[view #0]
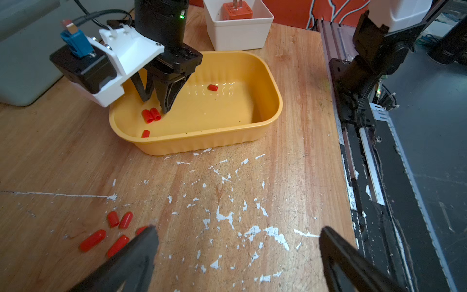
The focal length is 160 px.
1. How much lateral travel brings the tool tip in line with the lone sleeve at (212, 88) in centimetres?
Probably 4.7 cm to the left.
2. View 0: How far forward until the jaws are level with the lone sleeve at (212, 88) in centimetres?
Around 28.4 cm to go.
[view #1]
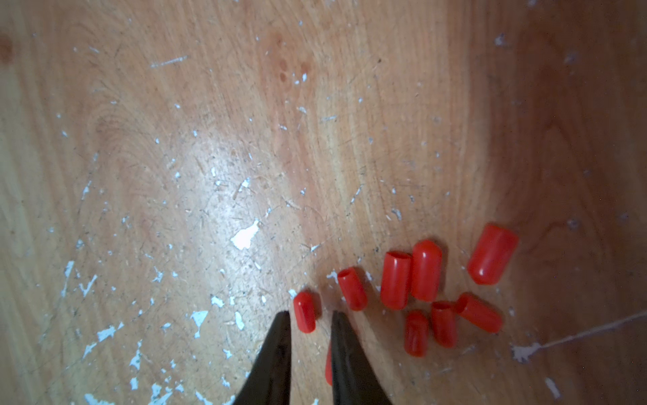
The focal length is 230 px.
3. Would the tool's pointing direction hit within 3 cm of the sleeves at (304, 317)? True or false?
True
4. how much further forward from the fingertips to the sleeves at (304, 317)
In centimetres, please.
Something like 1.3 cm.
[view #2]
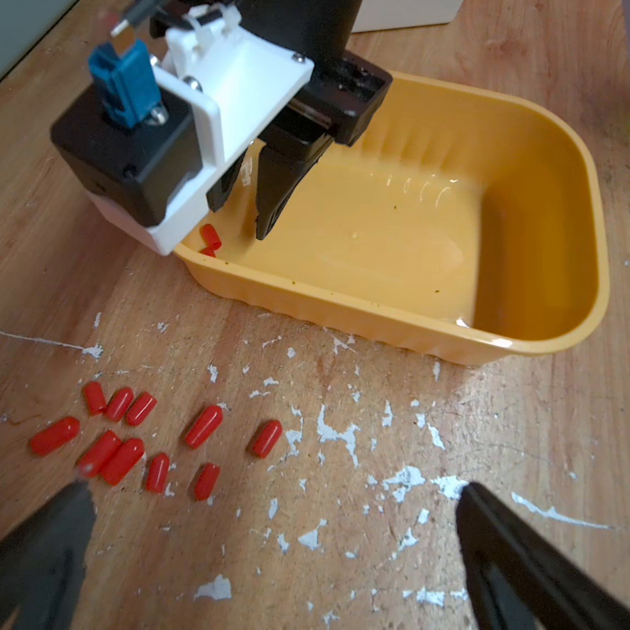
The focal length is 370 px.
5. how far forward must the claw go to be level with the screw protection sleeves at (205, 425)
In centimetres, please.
9.0 cm in the pointing direction.
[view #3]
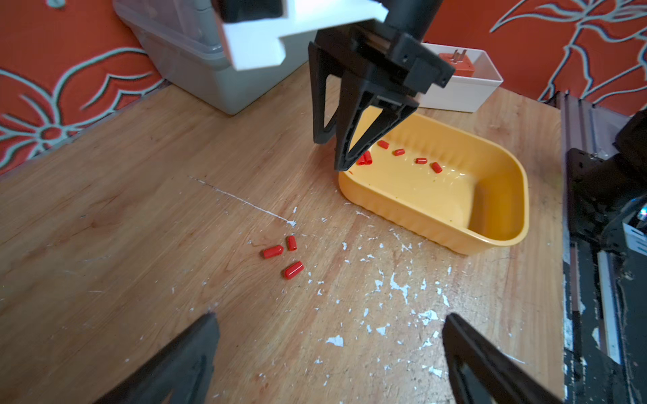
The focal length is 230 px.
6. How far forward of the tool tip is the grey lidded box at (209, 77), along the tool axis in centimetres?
About 32.0 cm along the axis.
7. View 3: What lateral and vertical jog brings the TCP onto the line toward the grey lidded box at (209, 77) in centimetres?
Correction is 17.8 cm to the left and 8.3 cm up.
